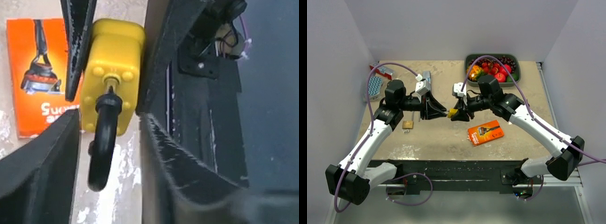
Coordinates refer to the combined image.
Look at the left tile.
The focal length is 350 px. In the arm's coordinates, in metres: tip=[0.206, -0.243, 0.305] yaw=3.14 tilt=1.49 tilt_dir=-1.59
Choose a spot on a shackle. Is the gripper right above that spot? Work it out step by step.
Shackle: pixel (102, 138)
Spot straight below the gripper: (108, 118)
Offset right in the picture ≈ -0.005 m
Offset up in the picture ≈ -0.017 m
Picture right, in the arm's axes = (cos(yaw), sin(yaw)) = (cos(3.14), sin(3.14)) = (-1.000, 0.002)
Picture up, in the arm's axes = (-sin(yaw), cos(yaw)) = (-0.002, -1.000)
Move = offset right * picture right + offset up * picture up = -0.005 * (-1.000, 0.002) + (-0.017) * (-0.002, -1.000) = (0.005, 0.017) m
Target = tip + move = (0.206, -0.243) + (0.005, 0.017) = (0.211, -0.226) m
Length of the move = sqrt(0.005^2 + 0.017^2) = 0.018 m
Lined up (within 0.02 m)? 0.018 < 0.02, so yes
